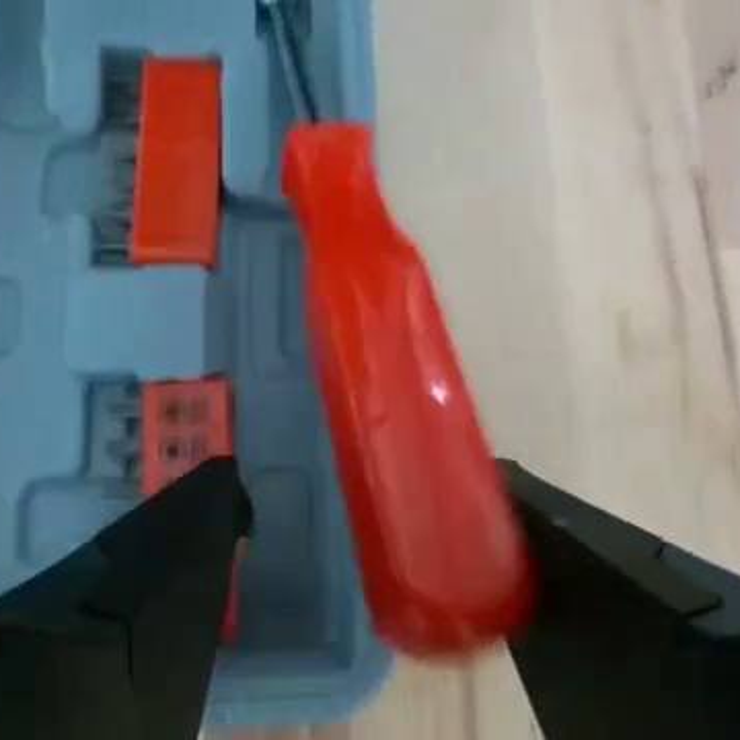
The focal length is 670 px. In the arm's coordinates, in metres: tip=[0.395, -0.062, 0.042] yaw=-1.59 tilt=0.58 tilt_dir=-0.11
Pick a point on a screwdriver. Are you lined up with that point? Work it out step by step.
Screwdriver: pixel (399, 445)
Spot straight below the gripper: (365, 492)
Gap right in the picture ≈ 0.001 m
Gap up in the picture ≈ 0.004 m
Picture right, in the arm's axes = (cos(yaw), sin(yaw)) = (cos(-1.59), sin(-1.59)) = (-0.019, -1.000)
Picture up, in the arm's axes = (-sin(yaw), cos(yaw)) = (1.000, -0.019)
Move = gap right × picture right + gap up × picture up = 0.001 × (-0.019, -1.000) + 0.004 × (1.000, -0.019) = (0.004, -0.001) m
Target = tip + move = (0.395, -0.062) + (0.004, -0.001) = (0.399, -0.063) m
Distance to move = √(0.004² + (-0.001)²) = 0.004 m
Lined up (within 0.02 m)? 0.004 < 0.02, so yes
